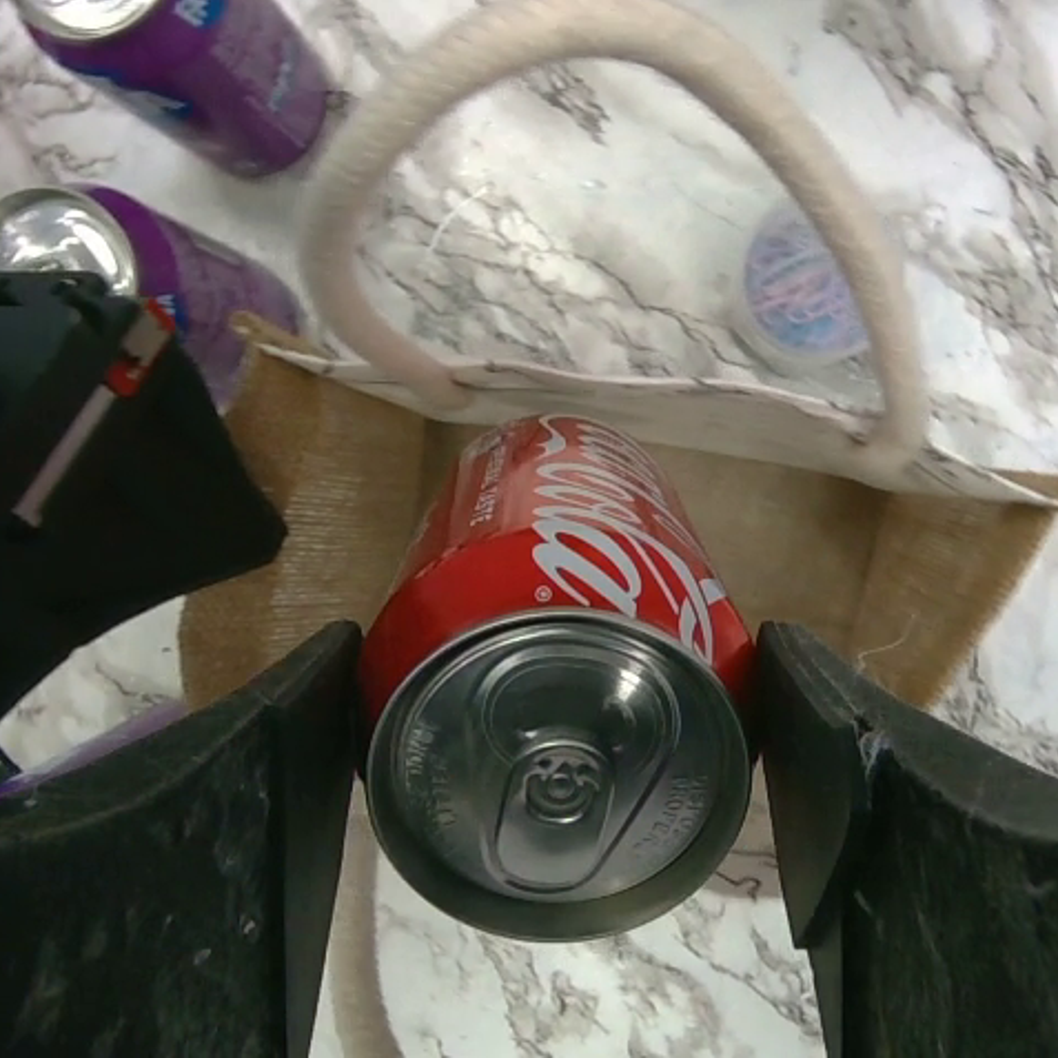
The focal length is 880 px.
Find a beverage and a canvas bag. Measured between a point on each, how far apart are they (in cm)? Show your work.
Beverage: at (560, 648), depth ≈ 11.6 cm
Canvas bag: at (846, 526), depth ≈ 36.0 cm
Offset in the image plane ≈ 10.7 cm
Depth offset = 36.0 - 11.6 = 24.4 cm
Straight-line distance = √(offset in the image plane² + depth offset²) = √(10.7² + 24.4²) = 26.6 cm
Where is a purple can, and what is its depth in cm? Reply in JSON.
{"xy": [214, 69], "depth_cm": 27.6}
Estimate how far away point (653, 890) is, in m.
0.129
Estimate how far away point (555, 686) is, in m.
0.118
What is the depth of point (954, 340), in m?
0.356
